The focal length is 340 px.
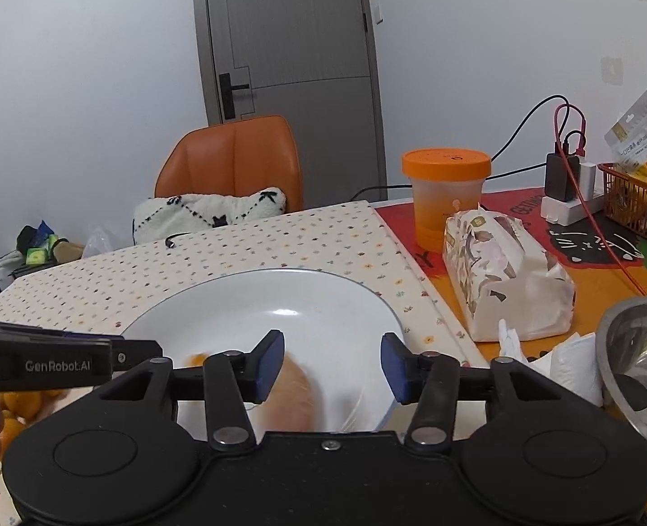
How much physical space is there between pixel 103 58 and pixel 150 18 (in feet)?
1.056

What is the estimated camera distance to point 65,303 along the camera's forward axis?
0.360 metres

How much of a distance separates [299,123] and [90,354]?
1665mm

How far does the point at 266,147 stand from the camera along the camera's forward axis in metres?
0.875

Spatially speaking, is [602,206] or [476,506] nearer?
[476,506]

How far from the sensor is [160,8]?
3.901 feet

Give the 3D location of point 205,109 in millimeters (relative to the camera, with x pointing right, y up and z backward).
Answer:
(-595, 762, -1487)

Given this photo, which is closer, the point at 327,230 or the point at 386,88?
the point at 327,230

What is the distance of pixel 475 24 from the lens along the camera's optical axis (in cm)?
72.0

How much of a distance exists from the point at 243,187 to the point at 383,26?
44.05 inches

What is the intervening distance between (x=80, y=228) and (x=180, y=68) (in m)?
1.047

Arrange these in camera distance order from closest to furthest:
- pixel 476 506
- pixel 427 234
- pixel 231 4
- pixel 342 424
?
pixel 476 506 → pixel 342 424 → pixel 427 234 → pixel 231 4

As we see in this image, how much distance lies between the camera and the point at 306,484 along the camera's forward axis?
0.150ft

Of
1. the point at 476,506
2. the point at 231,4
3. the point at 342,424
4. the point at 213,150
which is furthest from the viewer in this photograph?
the point at 231,4

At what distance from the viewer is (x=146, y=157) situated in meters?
1.518

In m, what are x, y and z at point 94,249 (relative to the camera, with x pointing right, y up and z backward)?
(-1.140, 0.065, -1.400)

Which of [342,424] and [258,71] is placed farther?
[258,71]

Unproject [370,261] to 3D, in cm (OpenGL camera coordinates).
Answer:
(5.1, 0.2, -36.1)

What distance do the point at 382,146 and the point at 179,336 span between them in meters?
1.684

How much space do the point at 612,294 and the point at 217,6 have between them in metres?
1.836

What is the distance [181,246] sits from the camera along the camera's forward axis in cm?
48.1

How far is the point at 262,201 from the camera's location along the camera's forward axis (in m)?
0.812

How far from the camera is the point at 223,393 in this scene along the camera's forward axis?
0.239 feet
